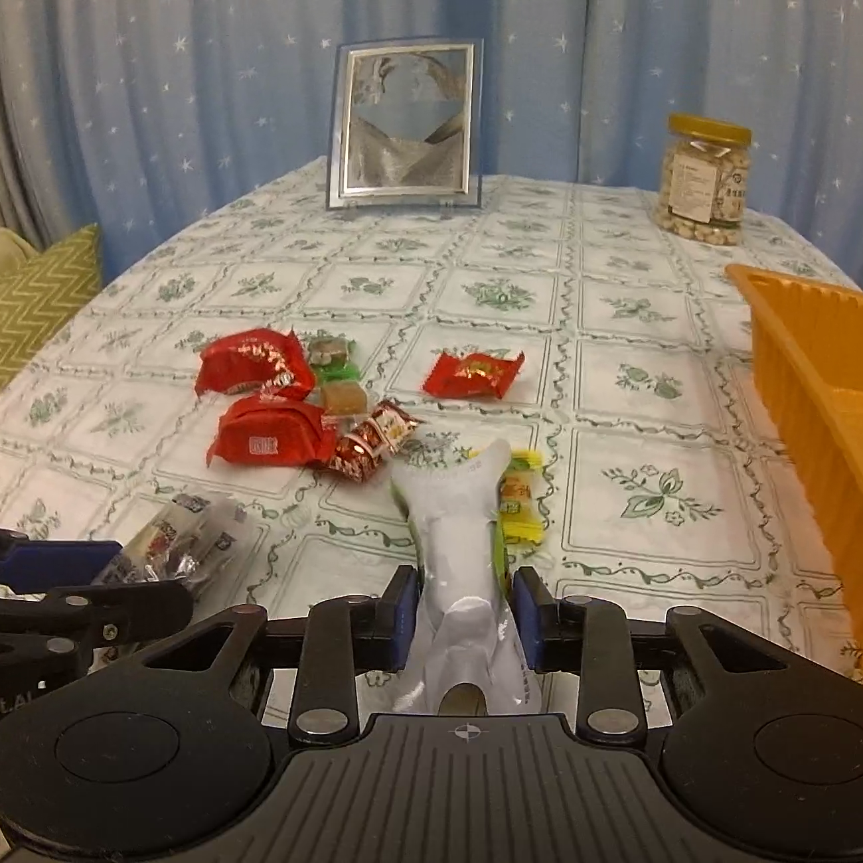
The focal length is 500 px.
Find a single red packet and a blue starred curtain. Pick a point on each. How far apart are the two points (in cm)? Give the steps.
Single red packet: pixel (473, 374), depth ≈ 24.8 cm
Blue starred curtain: pixel (137, 100), depth ≈ 67.0 cm
Offset in the image plane ≈ 100.2 cm
Depth offset = 67.0 - 24.8 = 42.2 cm
Straight-line distance = √(offset in the image plane² + depth offset²) = √(100.2² + 42.2²) = 108.7 cm
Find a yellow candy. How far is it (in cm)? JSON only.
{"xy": [522, 508], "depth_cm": 19.6}
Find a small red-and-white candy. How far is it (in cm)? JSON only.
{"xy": [376, 439], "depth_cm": 21.6}
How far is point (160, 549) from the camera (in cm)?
15.2
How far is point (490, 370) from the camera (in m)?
0.249
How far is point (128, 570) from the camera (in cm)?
14.4
